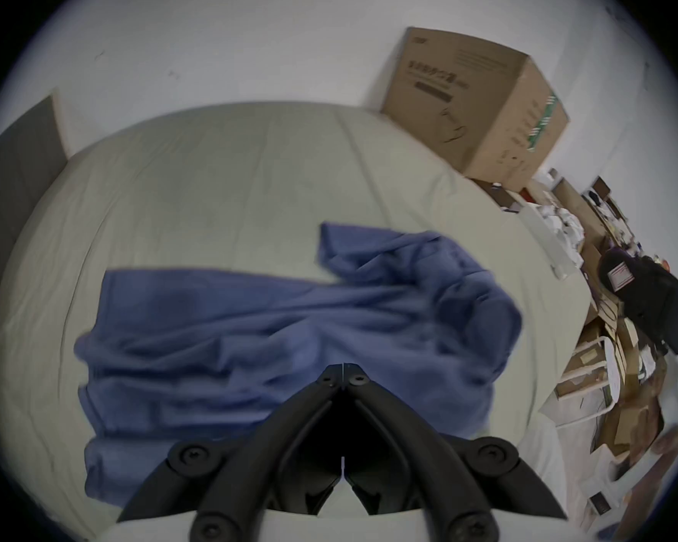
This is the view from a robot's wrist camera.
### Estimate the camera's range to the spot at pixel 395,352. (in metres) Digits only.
0.195

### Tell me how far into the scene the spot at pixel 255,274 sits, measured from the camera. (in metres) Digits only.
0.231

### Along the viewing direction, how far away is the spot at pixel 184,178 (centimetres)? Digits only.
30.3

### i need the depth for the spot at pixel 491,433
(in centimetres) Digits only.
17.2

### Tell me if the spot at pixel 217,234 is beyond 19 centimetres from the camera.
yes

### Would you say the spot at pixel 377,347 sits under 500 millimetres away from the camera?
yes

